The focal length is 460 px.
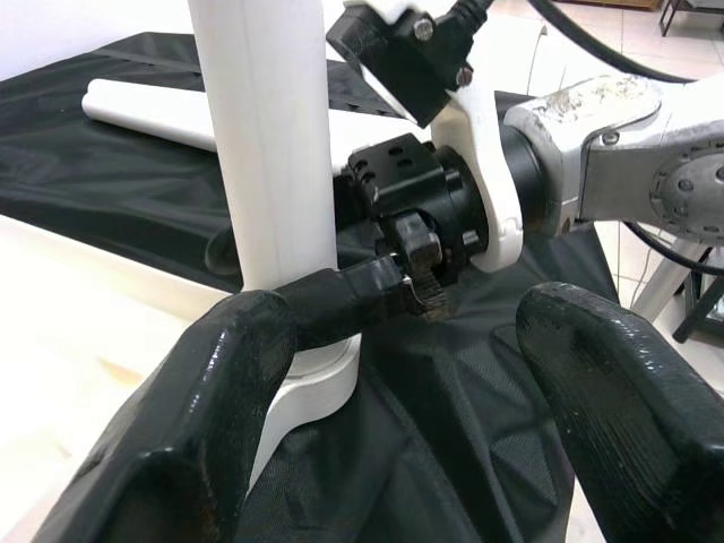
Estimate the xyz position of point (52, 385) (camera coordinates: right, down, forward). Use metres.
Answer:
(-0.158, 0.058, 0.234)

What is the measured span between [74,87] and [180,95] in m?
0.183

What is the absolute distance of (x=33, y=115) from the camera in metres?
0.443

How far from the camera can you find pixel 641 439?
62mm

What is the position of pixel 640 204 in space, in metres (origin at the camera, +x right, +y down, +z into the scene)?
(0.108, -0.026, 0.178)

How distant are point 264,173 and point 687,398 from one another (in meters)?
0.123

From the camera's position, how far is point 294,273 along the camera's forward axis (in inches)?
6.66

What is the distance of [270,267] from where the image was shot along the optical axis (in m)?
0.167

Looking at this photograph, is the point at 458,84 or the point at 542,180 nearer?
the point at 458,84

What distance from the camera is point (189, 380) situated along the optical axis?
63mm

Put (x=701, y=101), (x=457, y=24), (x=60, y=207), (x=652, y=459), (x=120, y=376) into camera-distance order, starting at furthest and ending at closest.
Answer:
(x=60, y=207) → (x=120, y=376) → (x=701, y=101) → (x=457, y=24) → (x=652, y=459)

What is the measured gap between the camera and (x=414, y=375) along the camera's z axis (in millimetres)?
250

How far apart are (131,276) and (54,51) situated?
1.355ft

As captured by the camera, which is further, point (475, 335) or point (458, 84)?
point (475, 335)

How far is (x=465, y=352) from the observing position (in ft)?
0.849

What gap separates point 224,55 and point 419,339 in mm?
185

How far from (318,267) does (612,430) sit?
121mm

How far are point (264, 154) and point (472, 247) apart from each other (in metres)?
0.082

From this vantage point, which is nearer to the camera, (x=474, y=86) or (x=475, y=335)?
(x=474, y=86)

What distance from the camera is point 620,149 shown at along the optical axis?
0.168 meters

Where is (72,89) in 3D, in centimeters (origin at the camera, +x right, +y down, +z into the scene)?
(-31.0, -19.4, 49.2)

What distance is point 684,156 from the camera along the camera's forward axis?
16.4 centimetres

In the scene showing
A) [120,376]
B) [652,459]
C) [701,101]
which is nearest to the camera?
[652,459]
